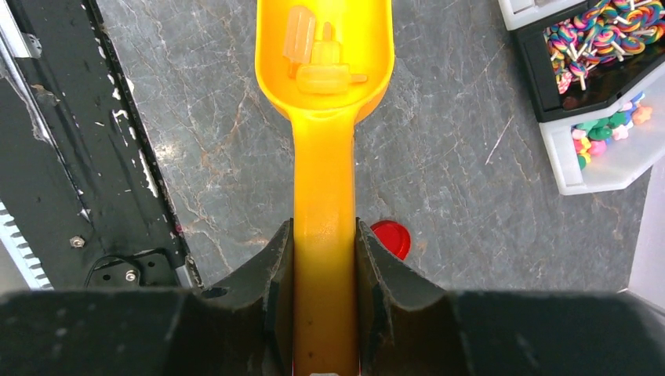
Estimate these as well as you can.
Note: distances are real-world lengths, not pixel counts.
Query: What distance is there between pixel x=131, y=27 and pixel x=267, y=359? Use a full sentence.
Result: Measured in 3D, the distance from pixel x=131, y=27 to pixel x=267, y=359 is 11.9 inches.
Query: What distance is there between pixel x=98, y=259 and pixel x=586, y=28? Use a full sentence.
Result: Measured in 3D, the distance from pixel x=98, y=259 to pixel x=586, y=28 is 22.1 inches.
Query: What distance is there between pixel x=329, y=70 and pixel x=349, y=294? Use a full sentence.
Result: Measured in 3D, the distance from pixel x=329, y=70 to pixel x=349, y=294 is 3.5 inches.
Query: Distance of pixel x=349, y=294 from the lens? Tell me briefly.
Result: Pixel x=349, y=294 has a depth from the camera of 4.4 inches.
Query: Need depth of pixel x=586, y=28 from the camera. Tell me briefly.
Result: In camera coordinates, pixel x=586, y=28 has a depth of 14.8 inches.
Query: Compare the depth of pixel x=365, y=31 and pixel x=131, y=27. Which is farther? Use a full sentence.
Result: Comparing pixel x=131, y=27 and pixel x=365, y=31, the more distant object is pixel x=131, y=27.
